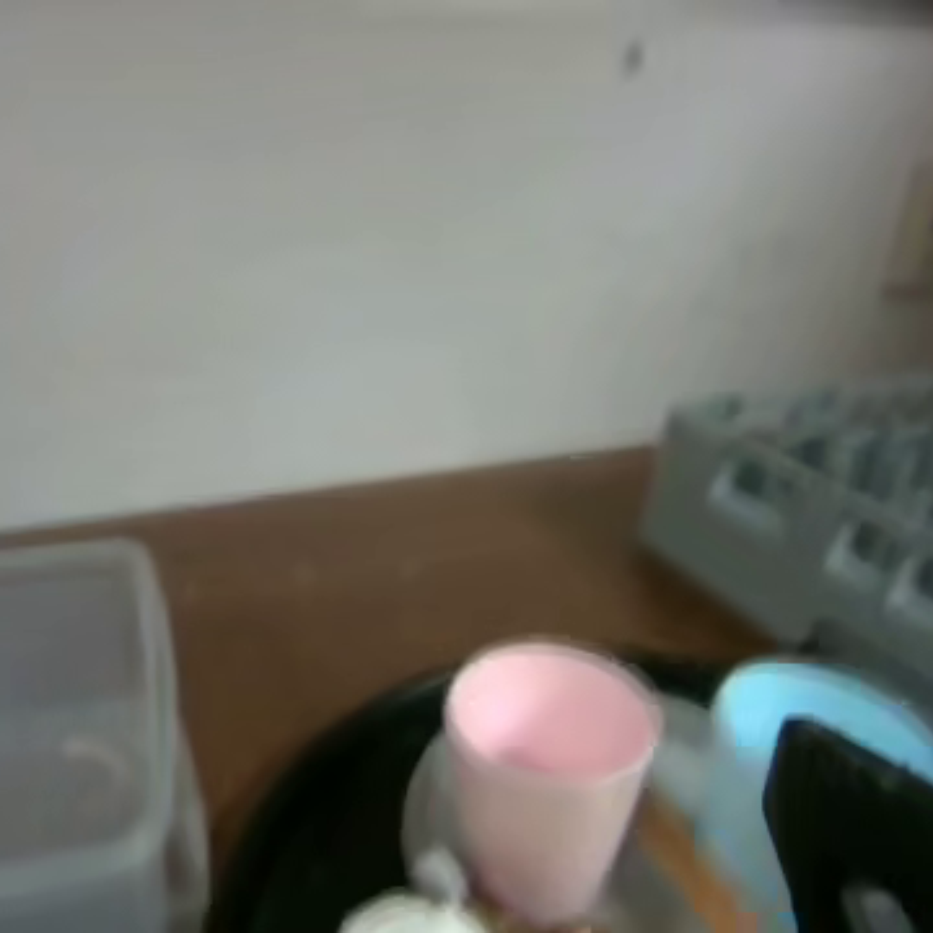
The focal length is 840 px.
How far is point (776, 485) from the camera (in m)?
0.524
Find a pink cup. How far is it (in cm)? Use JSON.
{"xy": [550, 711], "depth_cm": 34.4}
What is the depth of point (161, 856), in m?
0.244
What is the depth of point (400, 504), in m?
0.673
